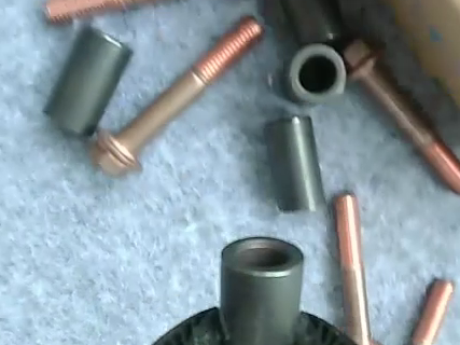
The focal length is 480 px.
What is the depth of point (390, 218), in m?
0.19
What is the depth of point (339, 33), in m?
0.16
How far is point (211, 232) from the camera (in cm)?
19.0
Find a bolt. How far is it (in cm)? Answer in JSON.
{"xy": [115, 151], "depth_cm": 16.5}
